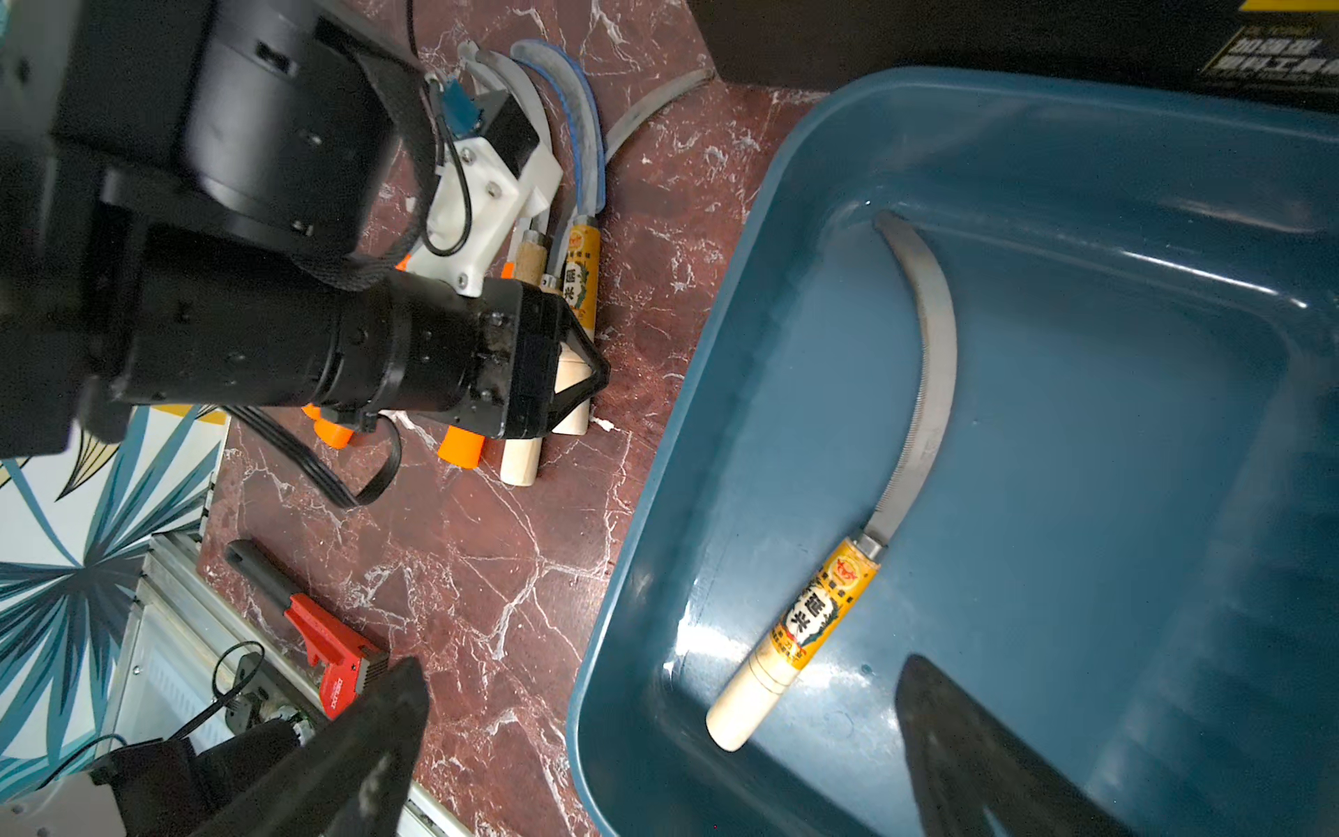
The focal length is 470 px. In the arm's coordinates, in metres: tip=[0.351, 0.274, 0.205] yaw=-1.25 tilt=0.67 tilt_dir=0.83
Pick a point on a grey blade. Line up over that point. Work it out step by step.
Grey blade: at (918, 263)
Where the gripper would land: (777, 543)
Offset right in the picture ≈ 0.075 m
Offset up in the picture ≈ 0.137 m
Picture right, in the arm's axes = (cos(yaw), sin(yaw)) = (cos(-1.25), sin(-1.25)) = (0.315, -0.949)
Picture up, in the arm's axes = (-sin(yaw), cos(yaw)) = (0.949, 0.315)
Move = offset right · picture right + offset up · picture up = 0.075 · (0.315, -0.949) + 0.137 · (0.949, 0.315) = (0.154, -0.028) m
Target = tip + move = (0.351, 0.274) + (0.154, -0.028) = (0.505, 0.246) m
Distance to move = √(0.154² + (-0.028)²) = 0.157 m
Already lined up (within 0.02 m)? 0.157 ≥ 0.02, so no
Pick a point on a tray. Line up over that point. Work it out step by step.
Tray: at (1109, 573)
Where the gripper would land: (777, 543)
Offset right in the picture ≈ 0.146 m
Offset up in the picture ≈ -0.003 m
Picture right, in the arm's axes = (cos(yaw), sin(yaw)) = (cos(-1.25), sin(-1.25)) = (0.315, -0.949)
Picture up, in the arm's axes = (-sin(yaw), cos(yaw)) = (0.949, 0.315)
Move = offset right · picture right + offset up · picture up = 0.146 · (0.315, -0.949) + (-0.003) · (0.949, 0.315) = (0.043, -0.139) m
Target = tip + move = (0.351, 0.274) + (0.043, -0.139) = (0.394, 0.135) m
Distance to move = √(0.043² + (-0.139)²) = 0.145 m
Already lined up (within 0.02 m)? 0.145 ≥ 0.02, so no
